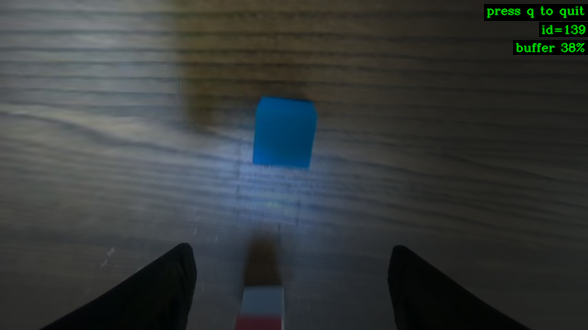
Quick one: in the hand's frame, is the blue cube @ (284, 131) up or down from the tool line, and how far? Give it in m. 0.026 metres up
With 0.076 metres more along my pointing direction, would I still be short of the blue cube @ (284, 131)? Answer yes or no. no
